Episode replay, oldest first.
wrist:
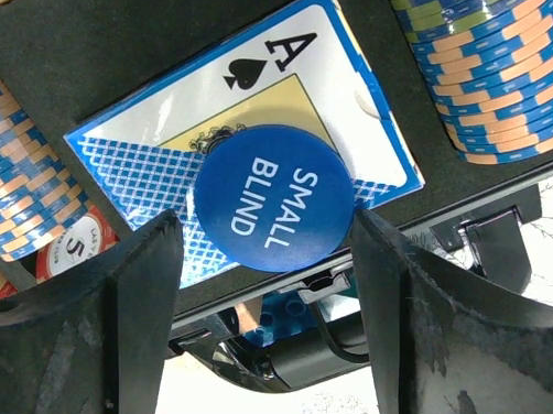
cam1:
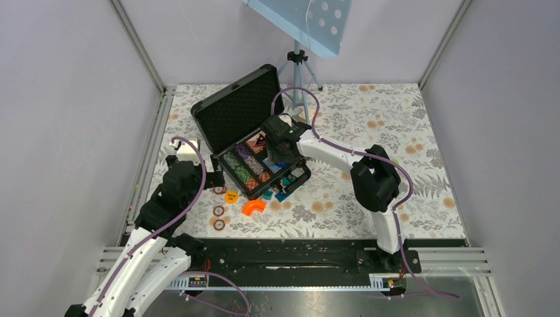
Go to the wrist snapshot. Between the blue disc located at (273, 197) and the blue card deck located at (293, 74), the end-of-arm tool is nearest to the blue disc.
